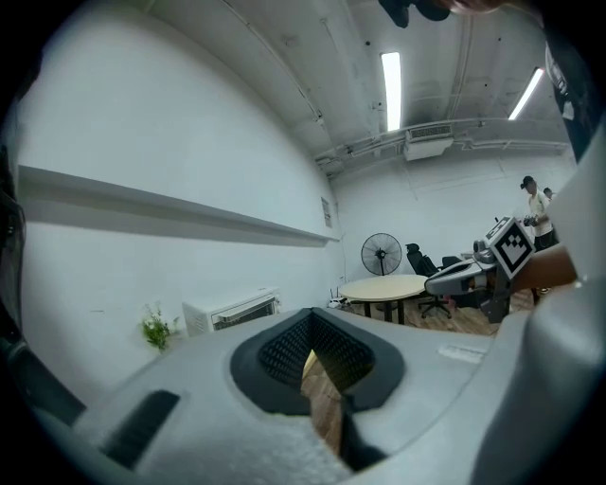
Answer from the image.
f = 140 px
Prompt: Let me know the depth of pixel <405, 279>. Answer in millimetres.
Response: approx. 1413 millimetres

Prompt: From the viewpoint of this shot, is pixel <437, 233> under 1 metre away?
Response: no

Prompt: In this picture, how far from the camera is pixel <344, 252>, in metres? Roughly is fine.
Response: approx. 3.04 metres

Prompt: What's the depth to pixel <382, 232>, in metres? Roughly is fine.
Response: approx. 2.70 metres

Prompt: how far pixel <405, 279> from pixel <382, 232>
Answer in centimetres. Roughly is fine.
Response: approx. 148 centimetres

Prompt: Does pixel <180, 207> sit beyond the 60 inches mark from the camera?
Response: no

